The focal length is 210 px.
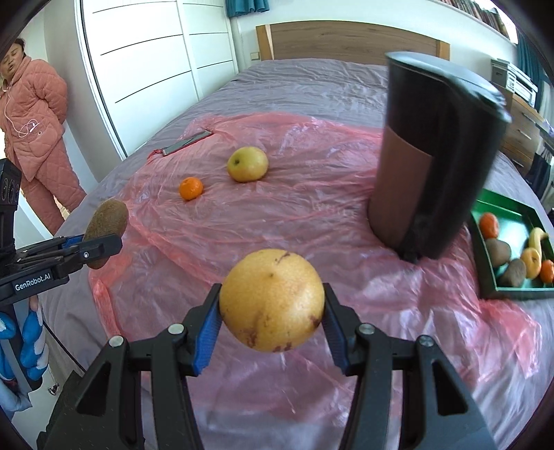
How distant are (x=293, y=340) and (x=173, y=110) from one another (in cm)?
138.1

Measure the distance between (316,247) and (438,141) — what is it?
181mm

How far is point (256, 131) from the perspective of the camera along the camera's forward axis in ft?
1.515

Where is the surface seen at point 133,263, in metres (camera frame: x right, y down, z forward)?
(-0.205, 0.047, 0.272)

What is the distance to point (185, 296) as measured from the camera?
231mm

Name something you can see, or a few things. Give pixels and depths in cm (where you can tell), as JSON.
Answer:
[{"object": "yellow speckled pear", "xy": [271, 299], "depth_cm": 8.9}, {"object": "green tray", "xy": [484, 255]}]

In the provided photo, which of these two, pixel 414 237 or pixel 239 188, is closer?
pixel 414 237

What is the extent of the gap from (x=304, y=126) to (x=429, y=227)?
39.0cm

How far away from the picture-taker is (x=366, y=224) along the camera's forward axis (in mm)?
290

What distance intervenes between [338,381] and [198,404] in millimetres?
132

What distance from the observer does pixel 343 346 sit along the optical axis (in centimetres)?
6.8

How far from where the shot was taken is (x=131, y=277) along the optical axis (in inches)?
10.06

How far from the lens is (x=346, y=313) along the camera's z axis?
86 mm

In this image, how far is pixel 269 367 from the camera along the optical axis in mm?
167

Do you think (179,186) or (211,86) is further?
(211,86)

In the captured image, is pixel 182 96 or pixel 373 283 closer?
pixel 373 283

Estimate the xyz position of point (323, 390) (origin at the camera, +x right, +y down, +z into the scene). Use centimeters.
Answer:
(4.7, 13.9, 14.5)

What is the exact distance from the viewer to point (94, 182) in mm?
1110
